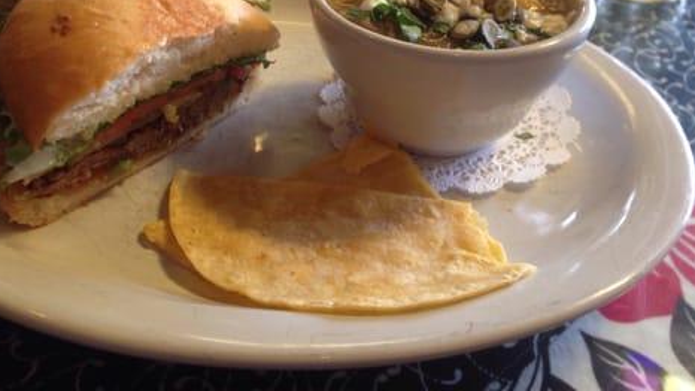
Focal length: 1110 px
(1) Where along the depth axis is the white paper doily, counting from the camera, in cm? Leave out the unit.
Solution: 43
(2) What's the camera's distance to the sandwich half located at (111, 78), in cm? Leave out the unit.
Solution: 40
(3) What would a ruler say the white paper doily is, lengthwise, in cm? Leave out the unit.
Solution: 10
